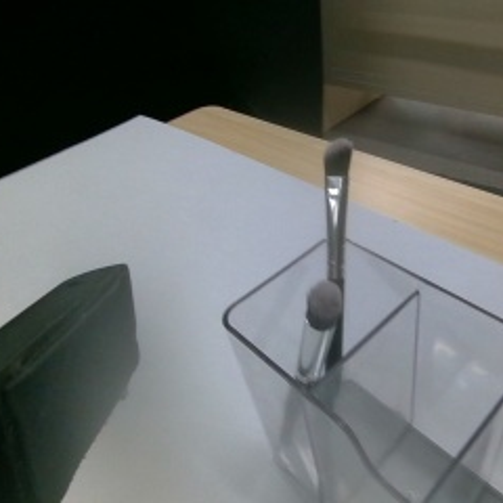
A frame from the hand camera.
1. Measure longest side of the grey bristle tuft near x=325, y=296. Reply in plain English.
The longest visible dimension of the grey bristle tuft near x=325, y=296 is 0.4 in.
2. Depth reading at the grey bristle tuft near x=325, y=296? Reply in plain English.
The camera's distance to the grey bristle tuft near x=325, y=296 comes out to 4.0 in.
